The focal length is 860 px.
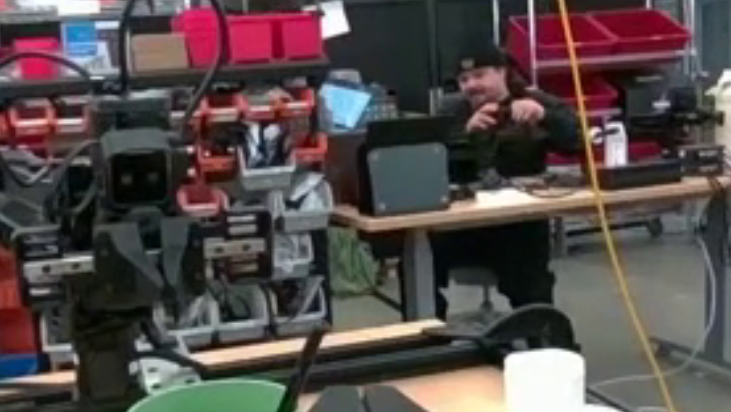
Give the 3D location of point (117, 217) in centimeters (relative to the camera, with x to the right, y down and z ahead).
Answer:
(-17.4, 0.8, 58.9)

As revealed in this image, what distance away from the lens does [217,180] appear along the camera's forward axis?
7.473 feet

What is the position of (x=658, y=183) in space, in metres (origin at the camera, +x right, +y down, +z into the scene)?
(0.880, -0.061, 2.725)

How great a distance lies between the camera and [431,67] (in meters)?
4.524

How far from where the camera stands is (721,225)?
9.960 ft

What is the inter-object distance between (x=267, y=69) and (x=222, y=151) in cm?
24.4

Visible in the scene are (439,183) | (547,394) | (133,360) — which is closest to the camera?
(547,394)

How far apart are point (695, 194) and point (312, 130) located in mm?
1170

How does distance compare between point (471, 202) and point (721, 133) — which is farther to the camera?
point (721, 133)

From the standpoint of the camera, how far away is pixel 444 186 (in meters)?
2.403

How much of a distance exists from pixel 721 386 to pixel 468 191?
1169 mm

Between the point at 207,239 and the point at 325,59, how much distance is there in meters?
1.764

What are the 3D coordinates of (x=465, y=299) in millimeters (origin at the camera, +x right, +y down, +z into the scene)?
(325, 315, 2879)

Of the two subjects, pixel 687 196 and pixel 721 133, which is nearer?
pixel 687 196

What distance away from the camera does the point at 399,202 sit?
2.350 metres

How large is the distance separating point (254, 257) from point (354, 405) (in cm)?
54.5

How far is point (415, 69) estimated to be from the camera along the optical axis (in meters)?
4.501

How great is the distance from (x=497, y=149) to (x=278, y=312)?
91.0cm

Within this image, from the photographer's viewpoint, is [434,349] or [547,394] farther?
[434,349]

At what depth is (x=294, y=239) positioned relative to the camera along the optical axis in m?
2.306

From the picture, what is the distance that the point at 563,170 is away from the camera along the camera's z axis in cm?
283.0

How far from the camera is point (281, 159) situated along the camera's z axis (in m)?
2.294

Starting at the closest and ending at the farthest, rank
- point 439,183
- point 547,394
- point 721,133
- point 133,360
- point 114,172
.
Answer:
1. point 547,394
2. point 114,172
3. point 133,360
4. point 439,183
5. point 721,133
